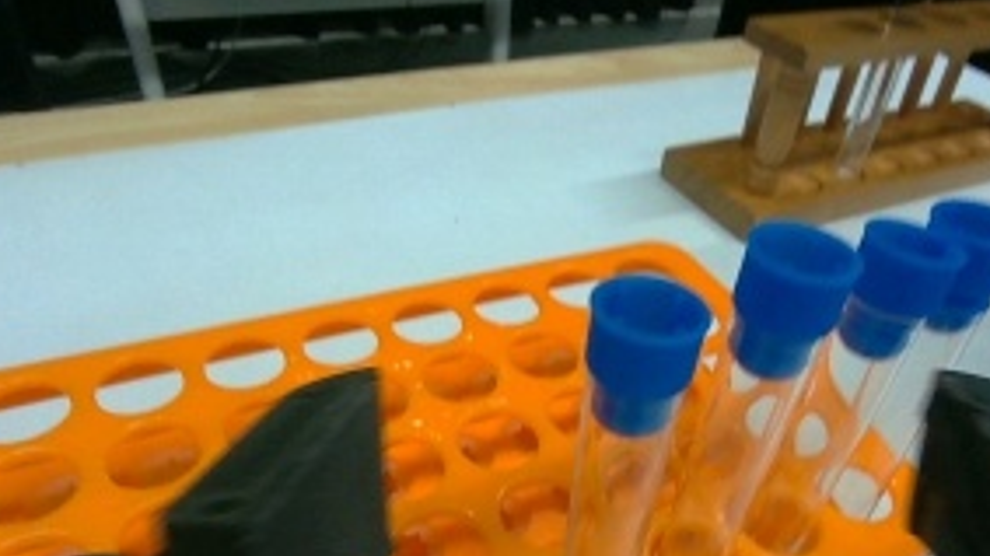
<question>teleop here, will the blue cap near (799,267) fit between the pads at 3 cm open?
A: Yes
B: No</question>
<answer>A</answer>
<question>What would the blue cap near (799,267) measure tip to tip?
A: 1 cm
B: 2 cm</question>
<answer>B</answer>
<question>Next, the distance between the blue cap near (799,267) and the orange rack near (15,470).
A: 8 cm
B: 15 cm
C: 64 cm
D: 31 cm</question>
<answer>B</answer>
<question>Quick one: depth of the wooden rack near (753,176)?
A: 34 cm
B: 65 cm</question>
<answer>A</answer>
